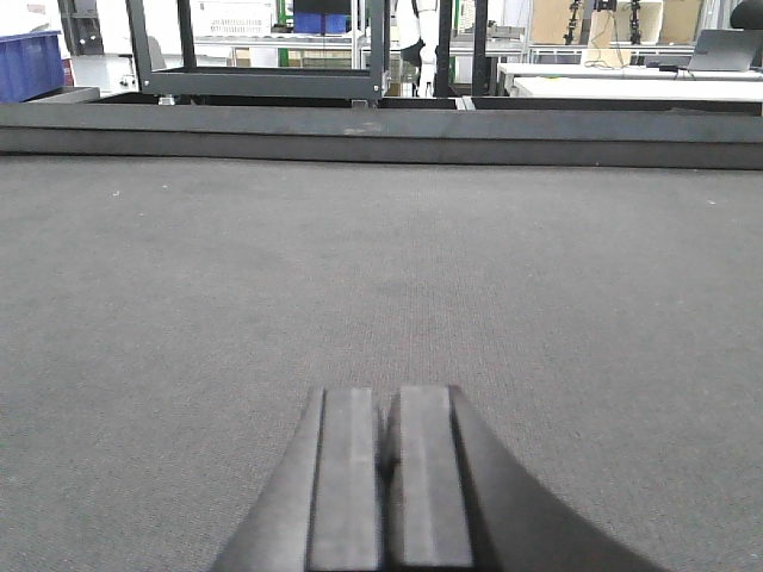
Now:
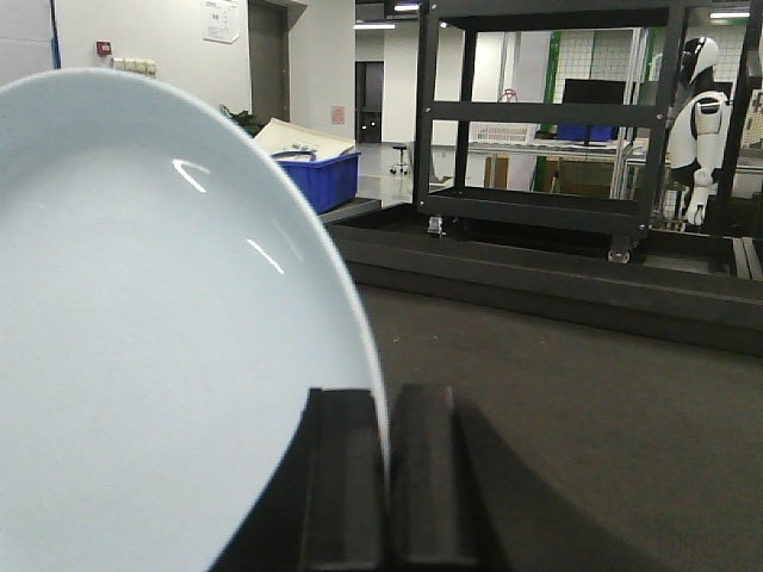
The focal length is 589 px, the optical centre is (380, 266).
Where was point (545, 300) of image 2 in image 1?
[283, 141]
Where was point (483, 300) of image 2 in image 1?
[219, 151]
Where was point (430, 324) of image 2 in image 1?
[159, 178]
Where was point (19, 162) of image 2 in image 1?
out of view
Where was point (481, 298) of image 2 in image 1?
[216, 149]
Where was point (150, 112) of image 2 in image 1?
out of view
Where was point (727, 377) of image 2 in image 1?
[453, 180]
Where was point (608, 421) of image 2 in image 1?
[349, 223]
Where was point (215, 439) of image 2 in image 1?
out of view
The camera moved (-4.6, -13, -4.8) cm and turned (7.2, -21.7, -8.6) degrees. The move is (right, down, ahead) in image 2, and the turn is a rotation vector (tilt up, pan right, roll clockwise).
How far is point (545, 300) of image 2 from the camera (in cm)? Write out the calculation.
Match in image 1: (283, 141)
Lens distortion: small
Corrected for the turn = (283, 141) rotated by (-7.2, 21.7, 8.6) degrees = (522, 220)
Parallax in y = 220 - 300 = -80 px
Pixels from centre = 220 - 266 = -46 px
Depth = (focal length * move down - pixels from centre * move ahead) / parallax = (589 * (-13) - (-46) * (-4.8)) / (-80) = (-7657 - 220.8) / (-80) = -7877.8 / (-80) = 98.5 cm
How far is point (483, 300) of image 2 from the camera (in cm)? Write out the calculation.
Match in image 1: (219, 151)
Lens distortion: small
Corrected for the turn = (219, 151) rotated by (-7.2, 21.7, 8.6) degrees = (459, 224)
Parallax in y = 224 - 300 = -76 px
Pixels from centre = 224 - 266 = -42 px
Depth = (focal length * move down - pixels from centre * move ahead) / parallax = (589 * (-13) - (-42) * (-4.8)) / (-76) = (-7657 - 201.6) / (-76) = -7858.6 / (-76) = 103.4 cm
